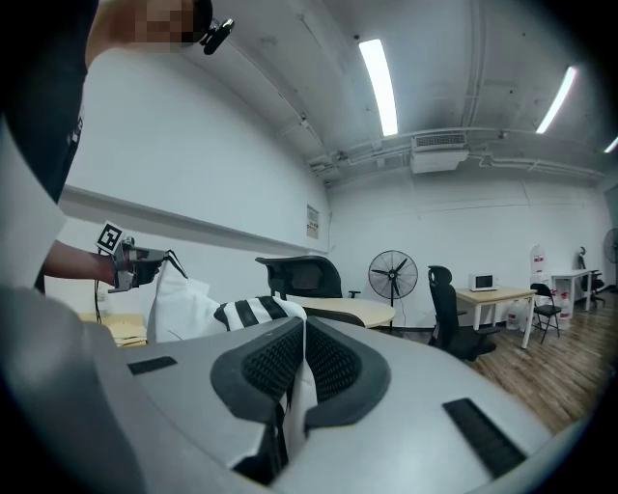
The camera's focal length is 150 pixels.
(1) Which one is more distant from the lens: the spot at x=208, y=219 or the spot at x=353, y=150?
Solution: spot at x=353, y=150
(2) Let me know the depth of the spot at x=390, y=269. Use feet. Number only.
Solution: 7.1
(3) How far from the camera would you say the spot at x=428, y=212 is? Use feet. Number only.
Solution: 7.1
